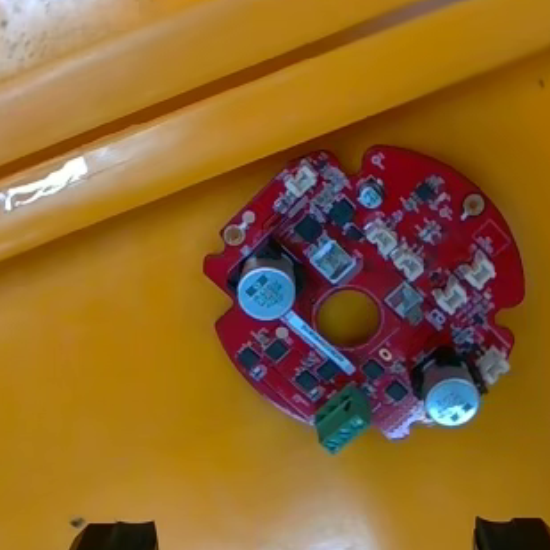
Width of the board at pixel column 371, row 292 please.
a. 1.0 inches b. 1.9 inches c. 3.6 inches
c. 3.6 inches
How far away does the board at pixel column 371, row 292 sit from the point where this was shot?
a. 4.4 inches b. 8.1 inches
b. 8.1 inches
